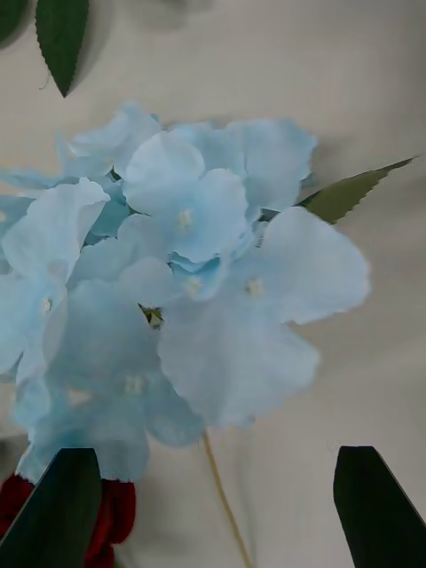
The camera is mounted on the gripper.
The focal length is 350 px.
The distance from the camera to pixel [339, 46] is 15.7 cm.
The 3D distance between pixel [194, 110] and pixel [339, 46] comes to 7.2 cm.
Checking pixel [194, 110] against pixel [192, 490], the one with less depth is pixel [194, 110].
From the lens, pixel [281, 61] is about 16.4 cm away.
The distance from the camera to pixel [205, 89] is 17.4 cm.
